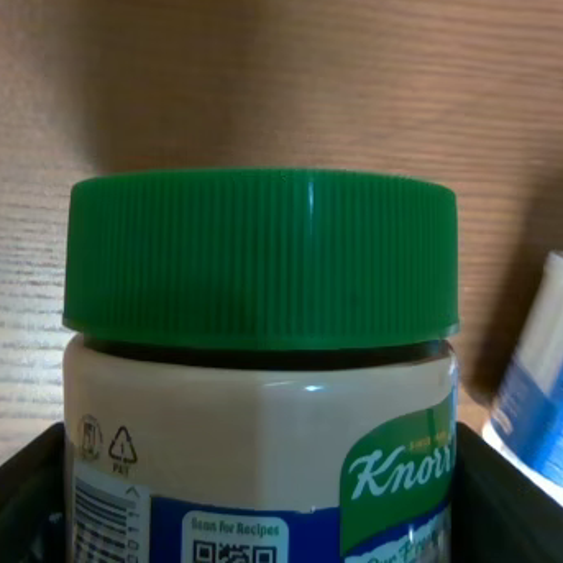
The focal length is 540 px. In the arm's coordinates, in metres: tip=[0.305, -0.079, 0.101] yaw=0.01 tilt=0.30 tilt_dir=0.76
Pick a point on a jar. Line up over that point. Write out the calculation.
Jar: pixel (263, 278)
Going straight down, the gripper lands at: (190, 283)
Gap right in the image ≈ -0.004 m
Gap up in the image ≈ 0.039 m
Image right, in the arm's axes = (cos(yaw), sin(yaw)) = (cos(0.01), sin(0.01)) = (1.000, 0.010)
Image up, in the arm's axes = (-sin(yaw), cos(yaw)) = (-0.010, 1.000)
Move = gap right * image right + gap up * image up = -0.004 * (1.000, 0.010) + 0.039 * (-0.010, 1.000) = (-0.004, 0.039) m
Goal = tip + move = (0.305, -0.079) + (-0.004, 0.039) = (0.301, -0.040) m
Length of the move = sqrt((-0.004)^2 + 0.039^2) = 0.039 m
Lined up before the move (within 0.02 m)? 0.039 >= 0.02, so no
